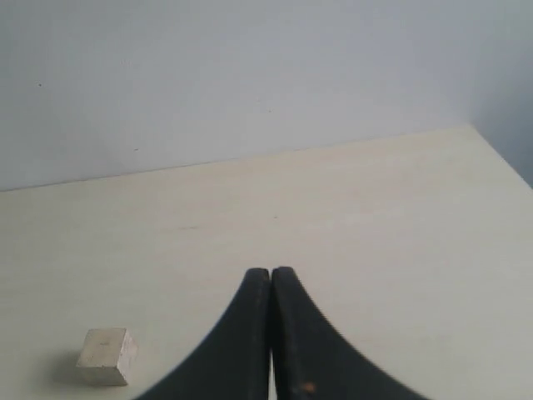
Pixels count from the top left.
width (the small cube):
4.6 centimeters
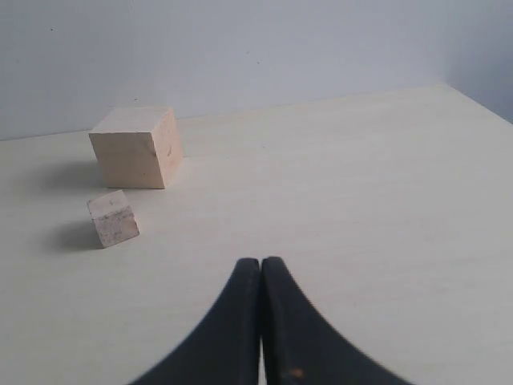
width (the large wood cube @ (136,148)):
11.0 centimeters
